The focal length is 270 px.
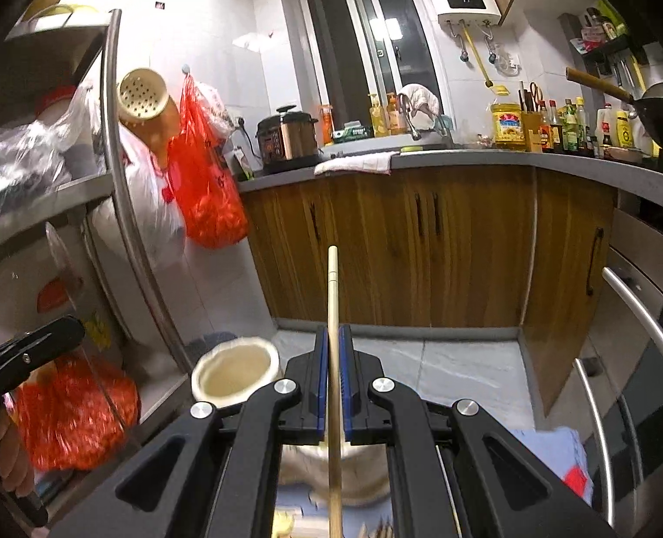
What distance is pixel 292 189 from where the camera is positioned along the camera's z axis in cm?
101.8

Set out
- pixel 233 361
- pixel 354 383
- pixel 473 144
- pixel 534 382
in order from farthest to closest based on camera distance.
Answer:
pixel 473 144 > pixel 534 382 > pixel 233 361 > pixel 354 383

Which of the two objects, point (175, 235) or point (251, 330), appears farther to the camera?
point (251, 330)

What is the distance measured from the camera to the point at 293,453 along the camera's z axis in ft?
0.586

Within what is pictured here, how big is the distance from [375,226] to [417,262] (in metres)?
0.208

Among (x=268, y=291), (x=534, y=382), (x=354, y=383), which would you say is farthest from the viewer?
(x=268, y=291)

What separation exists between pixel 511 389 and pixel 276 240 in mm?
1142

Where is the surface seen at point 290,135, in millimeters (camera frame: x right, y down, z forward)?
(-177, -582, 1052)

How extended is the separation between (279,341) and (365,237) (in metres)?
0.716

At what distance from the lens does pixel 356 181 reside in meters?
0.920

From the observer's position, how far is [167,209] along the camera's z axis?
635 mm

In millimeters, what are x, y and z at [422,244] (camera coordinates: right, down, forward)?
(331, -90, 930)

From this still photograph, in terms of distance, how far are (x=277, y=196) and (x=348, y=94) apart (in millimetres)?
903

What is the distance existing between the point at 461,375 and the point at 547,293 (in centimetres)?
46.1

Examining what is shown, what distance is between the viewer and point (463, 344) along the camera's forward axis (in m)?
1.039

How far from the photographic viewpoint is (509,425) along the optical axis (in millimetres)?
621

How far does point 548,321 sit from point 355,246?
29.64 inches

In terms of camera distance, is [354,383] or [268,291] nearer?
[354,383]

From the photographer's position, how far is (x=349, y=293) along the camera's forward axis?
113.7 centimetres

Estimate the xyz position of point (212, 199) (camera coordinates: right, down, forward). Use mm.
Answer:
(-416, -246, 852)

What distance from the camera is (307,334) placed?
4.391ft

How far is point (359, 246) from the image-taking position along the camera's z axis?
1026 mm

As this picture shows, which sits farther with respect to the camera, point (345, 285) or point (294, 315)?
point (294, 315)
